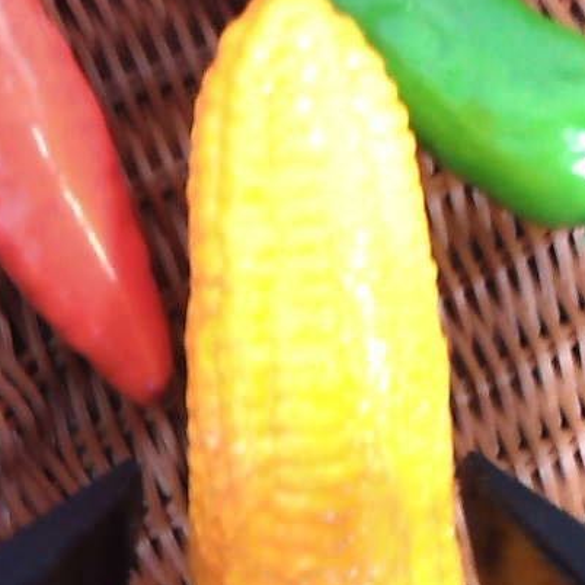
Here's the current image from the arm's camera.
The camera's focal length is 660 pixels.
Starting from the current fingertip position, how should the arm move in the gripper frame to reach the yellow-orange corn?
right 2 mm, up 22 mm, back 14 mm
How far forward of the tool tip is the red-orange carrot, along the tool axis?
about 18 mm
Measure how far the green pepper sits above or below the gripper's centerline in the wrist view.
up 66 mm
What's the along-axis gap between the gripper tips and the green pepper?
about 21 mm
how much up/down does the arm need to go, in the gripper's frame, to face the red-orange carrot straight on
up 53 mm
